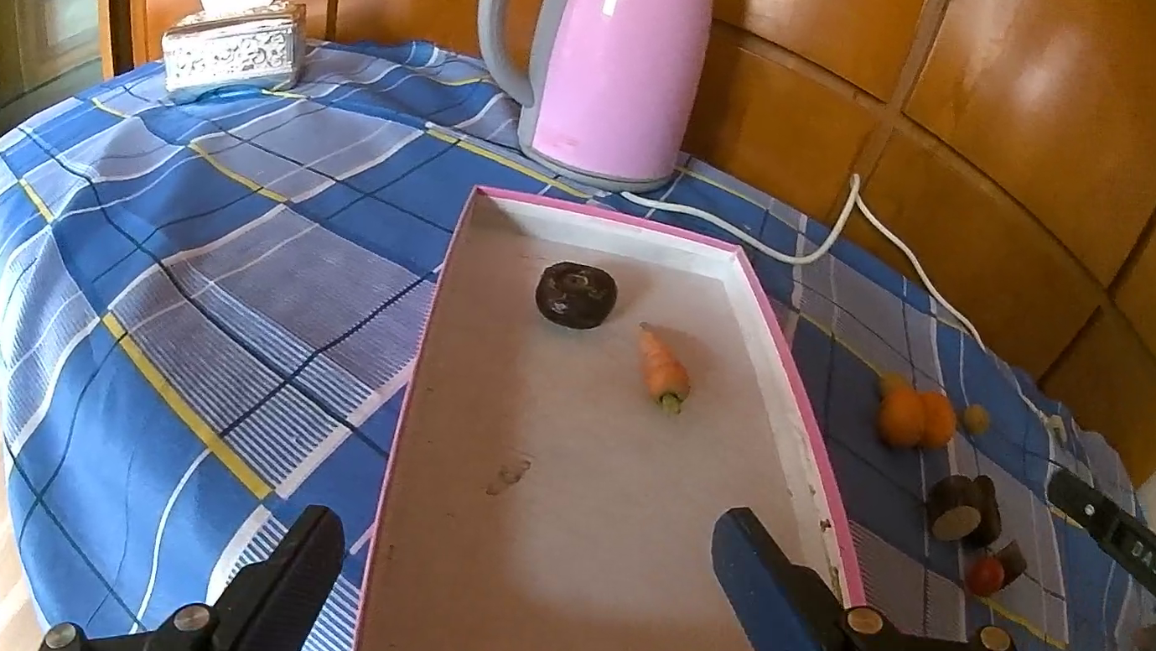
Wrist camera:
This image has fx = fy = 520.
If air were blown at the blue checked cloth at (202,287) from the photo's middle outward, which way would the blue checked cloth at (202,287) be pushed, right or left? left
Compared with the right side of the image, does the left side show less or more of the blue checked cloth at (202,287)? more
